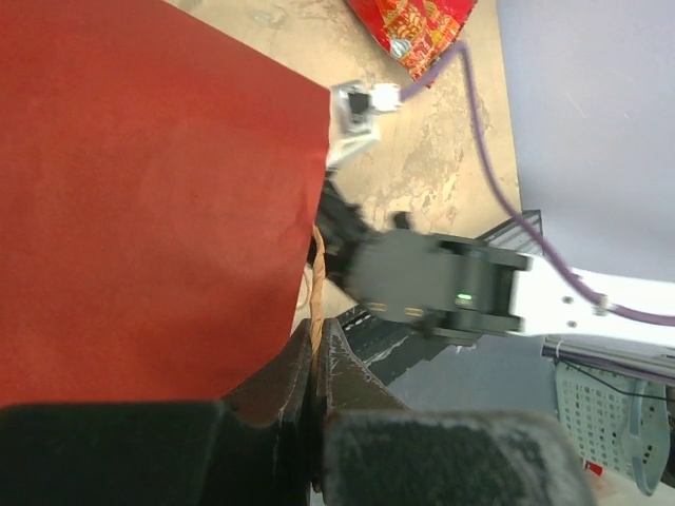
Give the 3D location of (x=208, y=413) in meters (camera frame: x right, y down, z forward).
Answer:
(-0.011, 0.013, 0.033)

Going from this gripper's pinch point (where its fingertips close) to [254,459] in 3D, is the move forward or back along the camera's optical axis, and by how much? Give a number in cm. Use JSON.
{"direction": "back", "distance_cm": 10.1}

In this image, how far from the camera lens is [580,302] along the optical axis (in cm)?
29.5

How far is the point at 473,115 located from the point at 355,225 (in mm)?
480

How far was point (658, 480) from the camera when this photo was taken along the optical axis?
779 millimetres

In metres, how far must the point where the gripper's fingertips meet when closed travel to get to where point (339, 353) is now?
0.04

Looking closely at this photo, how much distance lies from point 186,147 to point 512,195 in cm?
73.3

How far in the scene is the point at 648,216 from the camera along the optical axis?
691mm

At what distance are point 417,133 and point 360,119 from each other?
33.4 cm

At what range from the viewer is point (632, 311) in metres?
0.28

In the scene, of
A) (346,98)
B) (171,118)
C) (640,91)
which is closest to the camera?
(171,118)

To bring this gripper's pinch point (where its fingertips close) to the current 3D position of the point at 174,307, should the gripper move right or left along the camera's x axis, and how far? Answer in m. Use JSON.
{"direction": "left", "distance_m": 0.062}

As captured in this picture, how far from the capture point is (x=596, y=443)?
86.7 cm

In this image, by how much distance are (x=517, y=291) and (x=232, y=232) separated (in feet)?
0.72

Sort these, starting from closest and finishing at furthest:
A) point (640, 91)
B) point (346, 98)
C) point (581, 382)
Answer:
point (346, 98)
point (640, 91)
point (581, 382)

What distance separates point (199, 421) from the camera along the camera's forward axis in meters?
0.03

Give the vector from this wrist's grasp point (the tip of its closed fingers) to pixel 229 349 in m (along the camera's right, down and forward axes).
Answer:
(-0.040, 0.014, 0.025)

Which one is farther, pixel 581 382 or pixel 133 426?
pixel 581 382

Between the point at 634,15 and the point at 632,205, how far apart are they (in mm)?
296

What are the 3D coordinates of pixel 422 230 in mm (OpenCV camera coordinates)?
(122, -40, 629)

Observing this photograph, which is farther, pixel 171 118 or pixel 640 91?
pixel 640 91

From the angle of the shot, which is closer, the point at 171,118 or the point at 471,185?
the point at 171,118

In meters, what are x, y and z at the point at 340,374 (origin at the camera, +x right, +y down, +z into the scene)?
(-0.001, 0.026, 0.091)

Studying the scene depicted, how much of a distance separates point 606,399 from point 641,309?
2.227 feet

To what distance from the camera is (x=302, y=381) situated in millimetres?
88

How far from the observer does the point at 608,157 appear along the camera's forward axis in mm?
706

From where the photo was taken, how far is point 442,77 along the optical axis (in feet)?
2.08
